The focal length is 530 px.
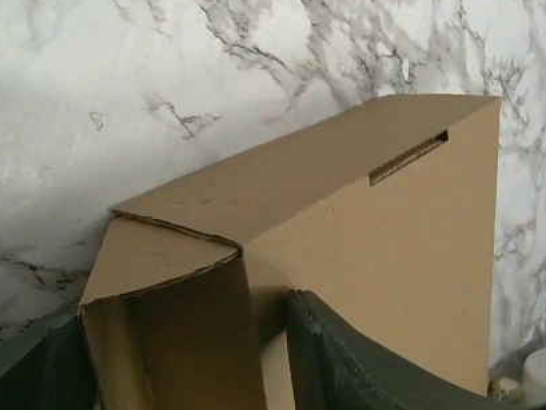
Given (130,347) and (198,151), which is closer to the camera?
(130,347)

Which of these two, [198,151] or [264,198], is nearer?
[264,198]

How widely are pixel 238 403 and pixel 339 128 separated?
133 mm

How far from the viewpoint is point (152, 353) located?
0.162m

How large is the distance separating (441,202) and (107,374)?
0.146m

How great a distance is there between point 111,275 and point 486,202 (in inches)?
7.63

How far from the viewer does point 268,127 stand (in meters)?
0.228

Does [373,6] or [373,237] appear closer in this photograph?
[373,237]

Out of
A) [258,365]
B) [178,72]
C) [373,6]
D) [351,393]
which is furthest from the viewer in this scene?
[373,6]

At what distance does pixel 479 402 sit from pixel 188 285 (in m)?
0.087

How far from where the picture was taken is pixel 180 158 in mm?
192

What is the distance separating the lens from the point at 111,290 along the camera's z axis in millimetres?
123

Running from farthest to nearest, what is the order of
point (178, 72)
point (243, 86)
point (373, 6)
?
1. point (373, 6)
2. point (243, 86)
3. point (178, 72)

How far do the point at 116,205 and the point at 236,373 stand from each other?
6.9 cm

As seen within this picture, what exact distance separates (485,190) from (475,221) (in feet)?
0.051

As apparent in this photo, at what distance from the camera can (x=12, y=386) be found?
0.252 feet

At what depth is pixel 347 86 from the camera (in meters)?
0.271

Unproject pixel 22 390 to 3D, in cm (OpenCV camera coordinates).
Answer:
(-4.0, 3.0, 7.9)

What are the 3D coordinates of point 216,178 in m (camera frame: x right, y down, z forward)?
(-0.020, -0.009, 0.187)

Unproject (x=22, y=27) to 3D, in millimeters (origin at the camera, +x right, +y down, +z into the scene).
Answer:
(-70, -50, 142)

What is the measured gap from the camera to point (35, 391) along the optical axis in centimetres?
8.4

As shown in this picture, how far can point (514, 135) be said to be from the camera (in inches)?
18.92

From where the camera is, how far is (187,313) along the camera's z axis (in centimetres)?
14.7
